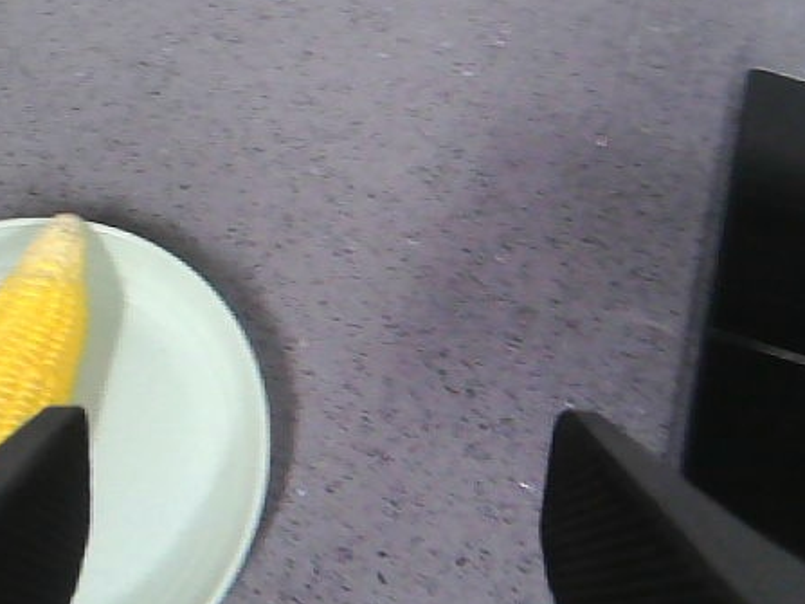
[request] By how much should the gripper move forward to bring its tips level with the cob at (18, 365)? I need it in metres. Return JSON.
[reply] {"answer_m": 0.199}
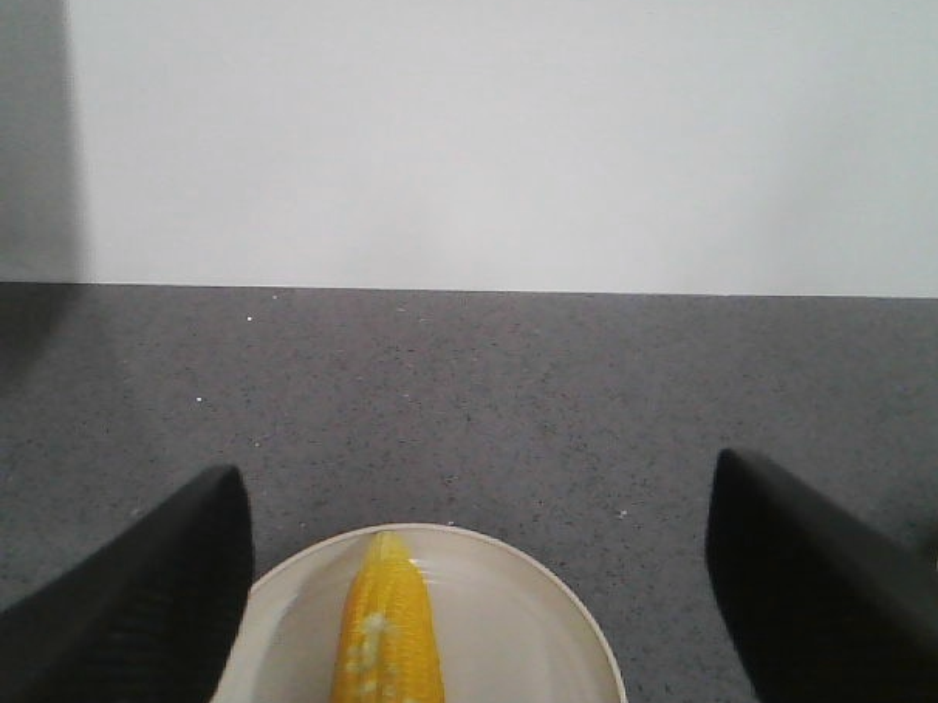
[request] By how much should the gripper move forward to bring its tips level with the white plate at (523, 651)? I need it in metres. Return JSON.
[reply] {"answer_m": 0.189}
